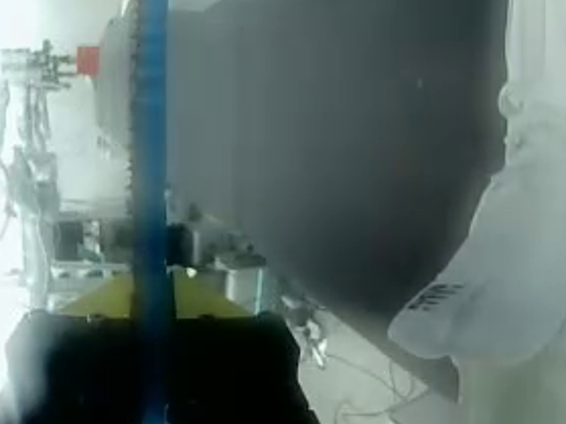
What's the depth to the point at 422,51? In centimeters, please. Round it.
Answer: 30 cm
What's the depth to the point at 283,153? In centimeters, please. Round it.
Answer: 53 cm
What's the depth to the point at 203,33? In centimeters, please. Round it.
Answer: 74 cm
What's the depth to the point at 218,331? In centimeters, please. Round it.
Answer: 8 cm
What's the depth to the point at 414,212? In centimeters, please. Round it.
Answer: 34 cm
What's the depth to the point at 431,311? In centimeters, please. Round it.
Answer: 14 cm
